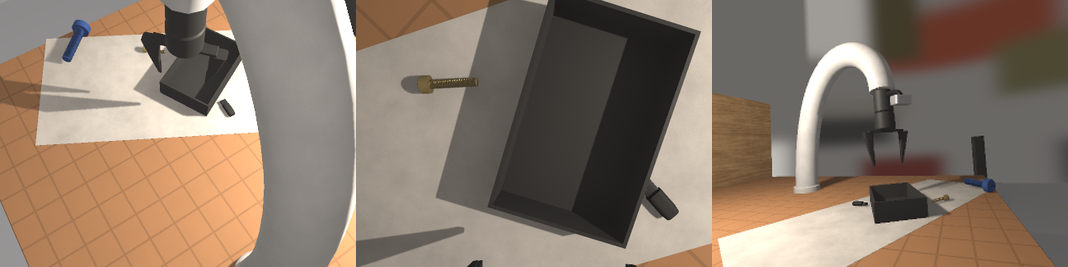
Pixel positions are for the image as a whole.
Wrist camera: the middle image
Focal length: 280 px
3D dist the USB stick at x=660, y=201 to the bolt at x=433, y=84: 21.5 cm
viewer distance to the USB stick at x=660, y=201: 23.4 cm
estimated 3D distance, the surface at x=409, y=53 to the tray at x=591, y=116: 16.6 cm
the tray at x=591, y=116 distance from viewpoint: 23.9 cm
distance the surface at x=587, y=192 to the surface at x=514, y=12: 16.7 cm
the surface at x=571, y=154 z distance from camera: 24.3 cm
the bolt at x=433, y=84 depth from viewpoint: 23.6 cm
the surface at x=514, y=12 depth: 23.8 cm
